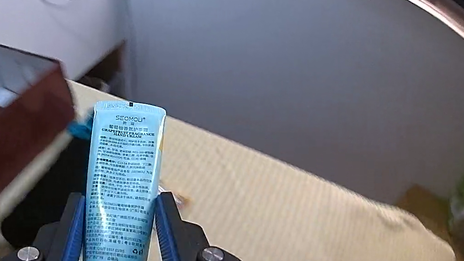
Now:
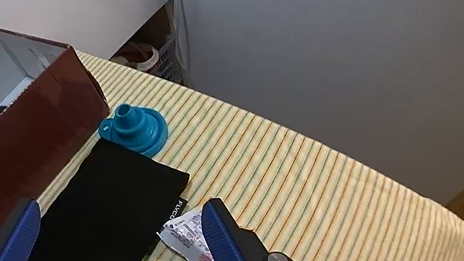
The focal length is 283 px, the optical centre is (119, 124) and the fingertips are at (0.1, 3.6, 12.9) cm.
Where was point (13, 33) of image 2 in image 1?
[6, 47]
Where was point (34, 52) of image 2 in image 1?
[20, 65]
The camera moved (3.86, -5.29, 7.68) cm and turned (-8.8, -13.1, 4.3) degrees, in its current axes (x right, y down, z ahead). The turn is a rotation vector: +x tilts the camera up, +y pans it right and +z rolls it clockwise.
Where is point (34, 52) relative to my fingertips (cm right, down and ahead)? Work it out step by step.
Match in image 1: (20, 65)
Lens distortion: small
Without the rotation = (20, 65) rotated by (8.8, 13.1, -4.3) degrees = (80, 27)
Parallax in x = 80 − 34 = 46 px
Pixels from centre = 80 − 119 = -39 px
Depth = (focal length × move right − pixels from centre × move ahead) / parallax = (283 × 3.86 − (-39) × 7.68) / 46 = (1092.38 − (-299.52)) / 46 = 1391.9 / 46 = 30.3 cm
Right of the camera ≈ -9.6 cm
Down from the camera ≈ -8.1 cm
From the fingertips = (right, down, depth) − fingertips = (-9.6, -8.1, 30.3) − (0.1, 3.6, 12.9) = (-9.7, -11.7, 17.4) cm
Between the fingers? no
